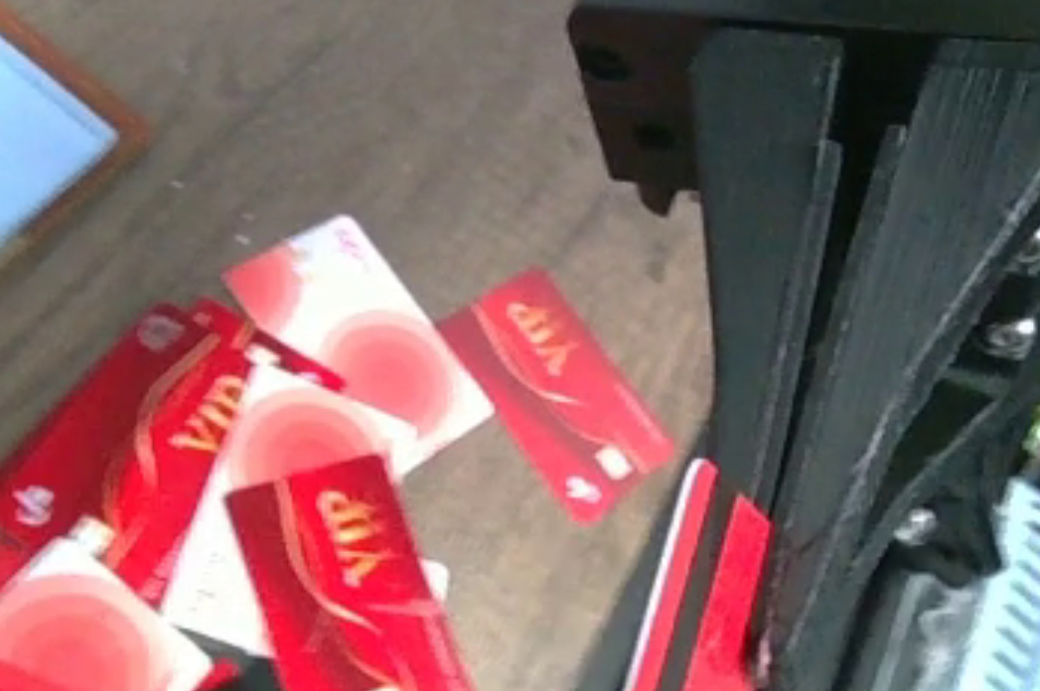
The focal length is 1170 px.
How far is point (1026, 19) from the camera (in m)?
0.139
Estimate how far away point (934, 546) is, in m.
0.450
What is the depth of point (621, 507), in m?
0.408
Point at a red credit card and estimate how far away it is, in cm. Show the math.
Location: (61, 475)
Endpoints: (9, 534), (201, 330)
Span in pixels = √((201 - 9)² + (534 - 330)²) = 280 px
Actual span ≈ 8.3 cm
Distance from the camera = focal length × actual span / span in pixels = 1170 × 8.3 / 280 = 34.7 cm
